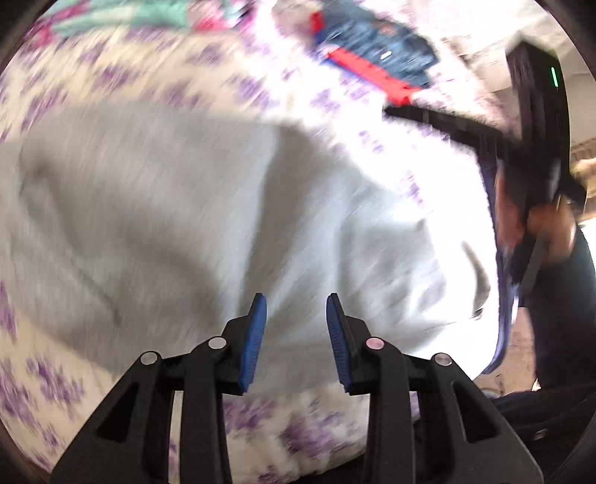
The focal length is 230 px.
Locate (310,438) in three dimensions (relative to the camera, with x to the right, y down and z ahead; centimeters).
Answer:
(1.4, 18.6, 16.4)

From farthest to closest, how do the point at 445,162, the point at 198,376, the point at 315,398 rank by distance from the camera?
1. the point at 445,162
2. the point at 315,398
3. the point at 198,376

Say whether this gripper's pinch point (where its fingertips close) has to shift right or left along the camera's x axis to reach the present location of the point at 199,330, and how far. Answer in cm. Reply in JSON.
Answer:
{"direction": "left", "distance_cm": 6.8}

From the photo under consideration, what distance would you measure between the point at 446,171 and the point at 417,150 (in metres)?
0.108

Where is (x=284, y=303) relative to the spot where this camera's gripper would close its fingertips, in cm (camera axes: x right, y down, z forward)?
(-1.0, 1.1, 4.8)

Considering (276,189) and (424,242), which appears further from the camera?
(424,242)

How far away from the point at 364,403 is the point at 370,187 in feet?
0.804

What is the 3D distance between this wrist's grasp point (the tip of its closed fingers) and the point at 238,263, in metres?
0.062

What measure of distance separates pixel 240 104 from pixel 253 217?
121 millimetres

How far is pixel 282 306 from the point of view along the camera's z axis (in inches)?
6.95

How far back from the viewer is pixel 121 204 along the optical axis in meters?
0.131

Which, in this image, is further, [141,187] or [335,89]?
[335,89]

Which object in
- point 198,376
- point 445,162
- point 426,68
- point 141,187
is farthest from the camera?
point 445,162

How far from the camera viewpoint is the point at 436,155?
14.53 inches

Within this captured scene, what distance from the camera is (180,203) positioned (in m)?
0.150

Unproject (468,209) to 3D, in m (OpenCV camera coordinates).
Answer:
(0.393, -0.081, 0.412)

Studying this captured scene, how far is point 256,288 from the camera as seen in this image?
0.171 metres

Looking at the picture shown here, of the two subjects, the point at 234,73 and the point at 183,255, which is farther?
the point at 234,73

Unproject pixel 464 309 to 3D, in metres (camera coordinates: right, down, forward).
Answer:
(0.317, 0.120, 0.336)

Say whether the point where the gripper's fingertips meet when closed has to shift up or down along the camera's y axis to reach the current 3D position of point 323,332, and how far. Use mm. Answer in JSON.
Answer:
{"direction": "down", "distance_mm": 40}

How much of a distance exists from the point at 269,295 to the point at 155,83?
23.5 centimetres

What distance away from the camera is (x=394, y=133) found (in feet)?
1.028

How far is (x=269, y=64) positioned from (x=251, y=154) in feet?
0.541

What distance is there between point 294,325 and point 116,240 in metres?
0.153

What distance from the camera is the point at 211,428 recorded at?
42 mm

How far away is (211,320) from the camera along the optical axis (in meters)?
0.150

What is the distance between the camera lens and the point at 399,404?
0.048 metres
